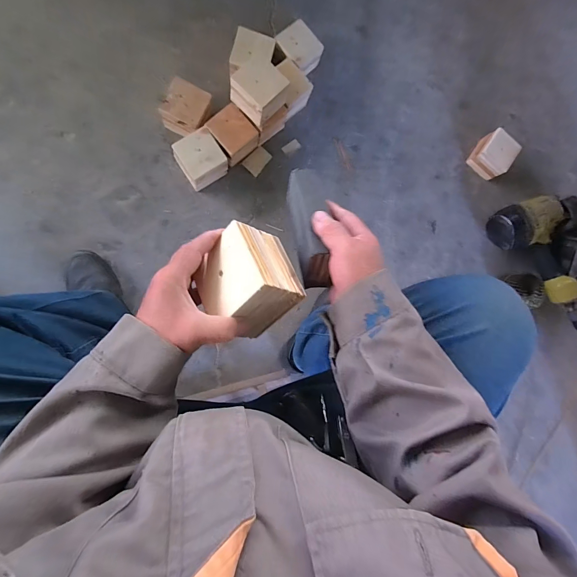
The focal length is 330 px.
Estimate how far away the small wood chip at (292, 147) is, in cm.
86.5
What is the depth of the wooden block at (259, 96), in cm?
73.3
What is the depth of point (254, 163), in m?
0.843
